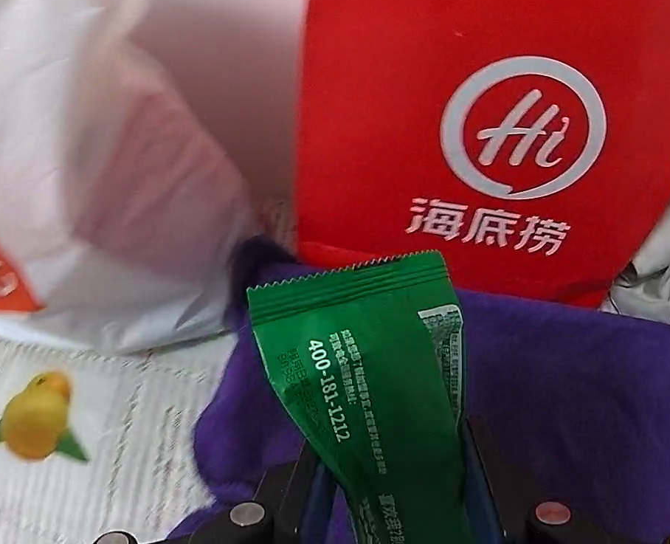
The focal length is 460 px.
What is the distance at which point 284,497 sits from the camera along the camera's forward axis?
79 millimetres

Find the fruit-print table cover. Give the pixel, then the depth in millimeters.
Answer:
(37, 465), 219 millimeters

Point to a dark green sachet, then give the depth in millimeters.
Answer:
(376,428), 92 millimeters

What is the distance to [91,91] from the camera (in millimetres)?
143

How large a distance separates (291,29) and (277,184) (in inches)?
4.97

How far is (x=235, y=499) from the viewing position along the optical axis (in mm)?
189

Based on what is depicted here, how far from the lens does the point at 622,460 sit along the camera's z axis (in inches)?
9.46

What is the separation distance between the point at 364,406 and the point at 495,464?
3.0 centimetres

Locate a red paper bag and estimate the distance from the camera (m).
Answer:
(502,96), 0.192 m

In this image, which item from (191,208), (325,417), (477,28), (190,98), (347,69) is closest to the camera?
(325,417)

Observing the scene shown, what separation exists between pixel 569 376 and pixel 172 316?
0.266 meters

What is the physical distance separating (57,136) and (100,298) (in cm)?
9.8

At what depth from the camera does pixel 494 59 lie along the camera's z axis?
0.180 metres

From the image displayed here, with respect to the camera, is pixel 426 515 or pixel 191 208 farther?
pixel 191 208

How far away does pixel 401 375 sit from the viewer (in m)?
0.094

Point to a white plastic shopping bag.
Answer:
(7,96)

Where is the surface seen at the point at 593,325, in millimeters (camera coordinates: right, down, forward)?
(185, 36, 286)

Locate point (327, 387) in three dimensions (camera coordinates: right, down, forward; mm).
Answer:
(-2, 24, 91)

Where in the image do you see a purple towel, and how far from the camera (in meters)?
(590, 391), 0.274 meters

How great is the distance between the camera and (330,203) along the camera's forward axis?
0.258m

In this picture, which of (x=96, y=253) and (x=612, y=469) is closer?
(x=96, y=253)

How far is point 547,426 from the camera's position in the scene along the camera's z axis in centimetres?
25.9
